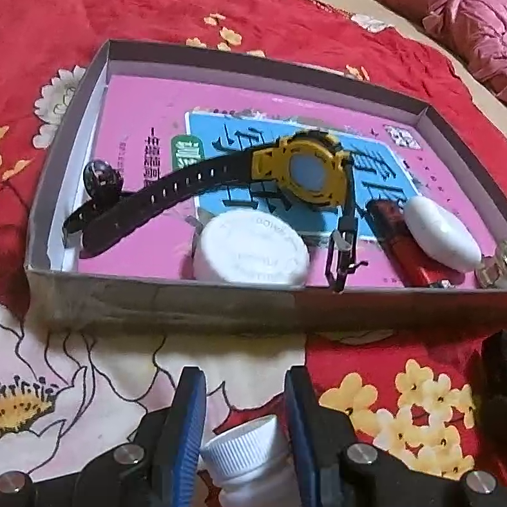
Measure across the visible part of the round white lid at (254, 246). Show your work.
Real size ≈ 5.1 cm
Opposite edges: (194, 243), (308, 250)
Apparent size = √((308 − 194)² + (250 − 243)²) = 114 px
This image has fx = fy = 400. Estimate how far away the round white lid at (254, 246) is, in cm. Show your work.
Distance from the camera = focal length × real size ÷ apparent size = 400 × 5.1 ÷ 114 = 17.9 cm
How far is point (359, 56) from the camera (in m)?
0.435
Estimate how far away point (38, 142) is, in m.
0.204
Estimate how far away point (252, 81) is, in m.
0.298
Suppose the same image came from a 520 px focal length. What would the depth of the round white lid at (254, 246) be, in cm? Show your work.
Distance from the camera = focal length × real size ÷ apparent size = 520 × 5.1 ÷ 114 = 23.3 cm
